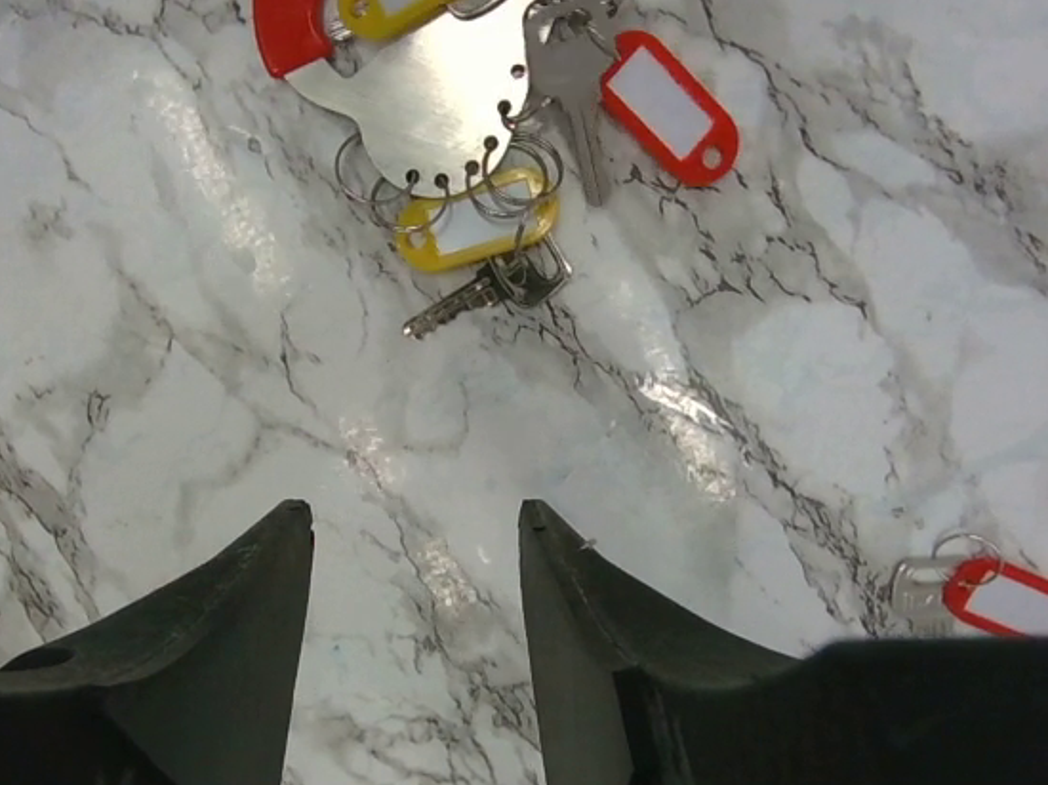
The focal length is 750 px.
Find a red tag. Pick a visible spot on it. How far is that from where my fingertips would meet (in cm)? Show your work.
Where the fingertips would meet: pixel (412, 518), depth ≈ 14.9 cm
Red tag: pixel (656, 100), depth ≈ 20.9 cm
Ahead = object depth − fingertip depth = 20.9 − 14.9 = 6.0 cm
Right of the fingertips ≈ 6.6 cm
Down from the fingertips ≈ -10.9 cm
Straight-line distance = √(ahead² + right² + down²) = √(6.0² + 6.6² + (-10.9)²) = 14.1 cm
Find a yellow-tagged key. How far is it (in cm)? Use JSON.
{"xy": [462, 239], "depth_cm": 22.3}
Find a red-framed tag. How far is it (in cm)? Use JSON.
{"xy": [995, 597], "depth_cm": 22.9}
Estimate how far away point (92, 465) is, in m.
0.26
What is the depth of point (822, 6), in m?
0.20
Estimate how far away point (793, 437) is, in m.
0.23
